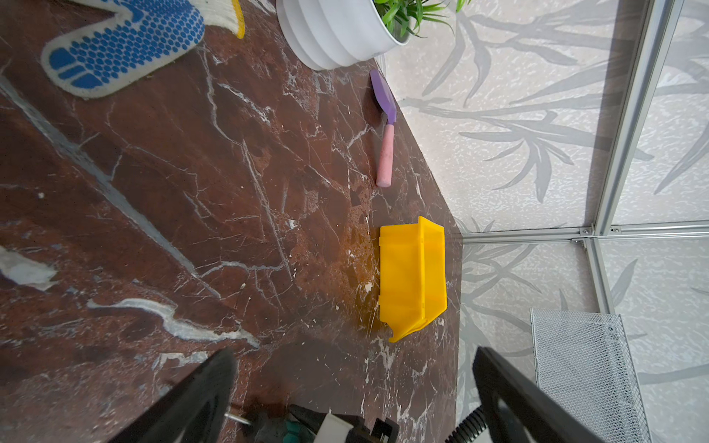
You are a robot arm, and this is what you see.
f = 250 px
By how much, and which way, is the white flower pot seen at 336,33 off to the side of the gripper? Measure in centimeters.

Left by 1.7 centimeters.

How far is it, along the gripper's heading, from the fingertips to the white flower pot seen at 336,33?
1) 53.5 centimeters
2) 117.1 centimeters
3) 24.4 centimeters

3

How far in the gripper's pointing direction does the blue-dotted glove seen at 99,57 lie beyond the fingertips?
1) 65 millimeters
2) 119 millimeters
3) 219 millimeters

2

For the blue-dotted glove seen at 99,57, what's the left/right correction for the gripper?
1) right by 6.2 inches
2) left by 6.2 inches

2

